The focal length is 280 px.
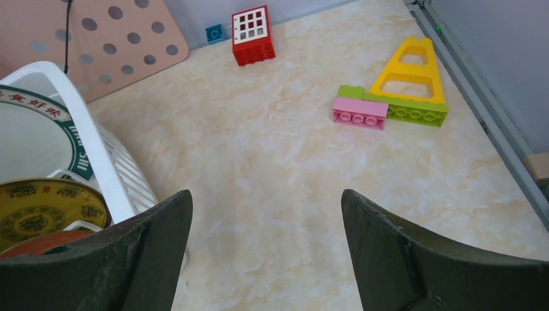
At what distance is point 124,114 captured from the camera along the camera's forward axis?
0.478m

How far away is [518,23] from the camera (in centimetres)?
32.5

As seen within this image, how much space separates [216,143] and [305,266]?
208 millimetres

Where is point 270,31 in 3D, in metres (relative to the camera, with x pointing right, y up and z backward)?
(-0.007, 0.222, -0.492)

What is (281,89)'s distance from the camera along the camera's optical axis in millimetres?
424

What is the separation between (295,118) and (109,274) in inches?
13.39

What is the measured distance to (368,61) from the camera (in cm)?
41.1

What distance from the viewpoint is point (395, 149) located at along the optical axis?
340 mm

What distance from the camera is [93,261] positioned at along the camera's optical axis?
0.218ft

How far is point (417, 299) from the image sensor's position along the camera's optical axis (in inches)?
2.89

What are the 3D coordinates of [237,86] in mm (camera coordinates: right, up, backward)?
(-60, 113, -448)

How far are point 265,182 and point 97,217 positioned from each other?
0.213 m

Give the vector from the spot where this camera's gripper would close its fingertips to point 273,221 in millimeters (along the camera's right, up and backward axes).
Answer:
(2, -55, -184)

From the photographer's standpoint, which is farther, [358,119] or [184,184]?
[184,184]

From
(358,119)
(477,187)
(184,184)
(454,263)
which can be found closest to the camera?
(454,263)

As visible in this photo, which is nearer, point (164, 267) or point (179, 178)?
point (164, 267)

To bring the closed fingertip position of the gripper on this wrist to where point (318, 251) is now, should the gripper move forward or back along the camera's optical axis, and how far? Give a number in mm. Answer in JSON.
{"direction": "forward", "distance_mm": 157}

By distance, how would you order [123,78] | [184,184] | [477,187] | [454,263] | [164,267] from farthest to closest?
[123,78]
[184,184]
[477,187]
[164,267]
[454,263]

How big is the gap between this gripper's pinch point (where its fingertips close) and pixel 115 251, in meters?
0.084

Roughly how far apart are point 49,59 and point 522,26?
25.56 inches

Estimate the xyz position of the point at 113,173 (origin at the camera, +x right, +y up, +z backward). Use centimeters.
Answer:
(-13.3, -1.3, -23.0)

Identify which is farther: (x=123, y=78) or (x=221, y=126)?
(x=123, y=78)

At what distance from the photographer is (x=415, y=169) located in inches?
12.72

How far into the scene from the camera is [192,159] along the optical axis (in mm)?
401

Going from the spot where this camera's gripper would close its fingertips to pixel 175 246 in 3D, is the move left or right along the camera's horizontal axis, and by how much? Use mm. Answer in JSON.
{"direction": "left", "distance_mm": 39}

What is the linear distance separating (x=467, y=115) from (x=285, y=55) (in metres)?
0.274

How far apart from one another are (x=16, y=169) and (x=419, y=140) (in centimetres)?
51.4
